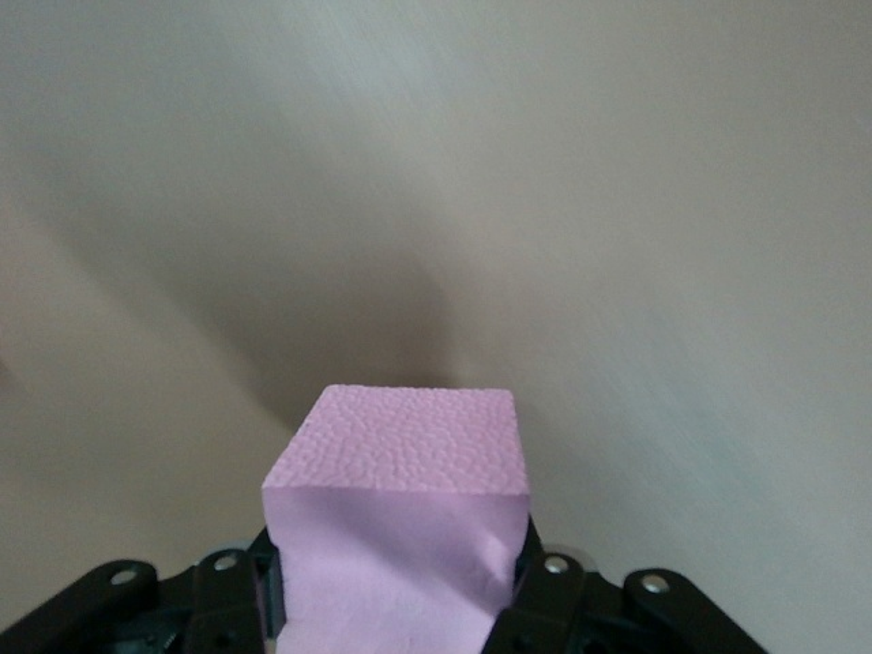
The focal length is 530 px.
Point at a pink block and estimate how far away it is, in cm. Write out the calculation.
Pixel: (398, 493)
Endpoints: (266, 519), (526, 519)
Span in the image = 526 - 266 = 260 px
Real span: about 5.9 cm
Distance = focal length * real span / span in the image = 530 * 5.9 / 260 = 12.0 cm
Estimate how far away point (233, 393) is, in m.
0.221
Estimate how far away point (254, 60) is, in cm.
18.7
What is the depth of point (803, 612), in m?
0.235
